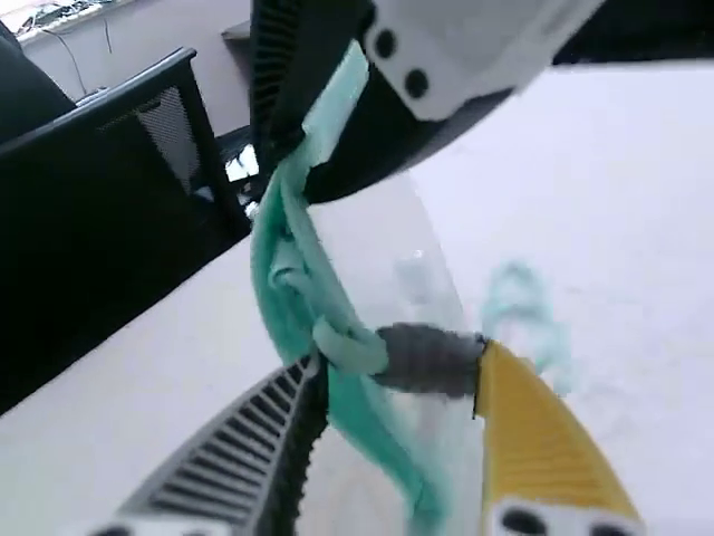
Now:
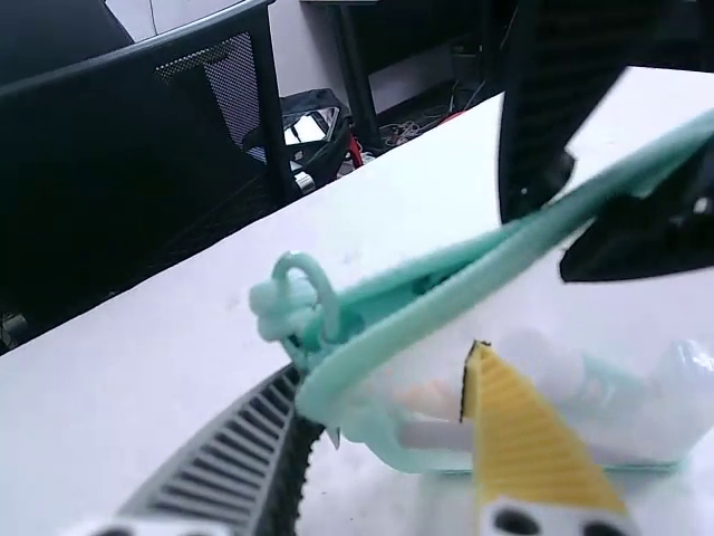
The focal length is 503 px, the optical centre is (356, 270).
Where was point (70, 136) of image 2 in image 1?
[19, 210]
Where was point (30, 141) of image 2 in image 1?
out of view
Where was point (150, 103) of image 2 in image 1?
[91, 165]
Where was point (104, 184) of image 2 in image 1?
[59, 250]
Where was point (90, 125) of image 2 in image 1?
[37, 196]
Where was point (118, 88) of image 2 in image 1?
[59, 156]
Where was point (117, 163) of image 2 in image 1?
[69, 227]
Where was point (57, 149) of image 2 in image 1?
[8, 224]
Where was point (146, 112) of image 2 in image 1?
[89, 174]
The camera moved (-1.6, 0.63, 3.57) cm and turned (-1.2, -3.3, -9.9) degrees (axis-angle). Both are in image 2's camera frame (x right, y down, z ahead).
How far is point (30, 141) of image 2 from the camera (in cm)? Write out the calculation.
Match in image 1: out of view, so can't triangulate
Depth by eye ≈ 58.9 cm
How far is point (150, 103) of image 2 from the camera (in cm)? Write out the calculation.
Match in image 1: (91, 165)
Lens distortion: small
Corrected for the turn = (91, 165) rotated by (1.2, 3.3, 9.9) degrees = (148, 116)
Disparity in y = 116 − 103 = 13 px
Pixels from centre = 116 − 270 = -154 px
Depth = (focal length × move down − pixels from centre × move ahead) / disparity = (503 × 0.63 − (-154) × 3.57) / 13 = (316.89 − (-549.78)) / 13 = 866.67 / 13 = 66.7 cm
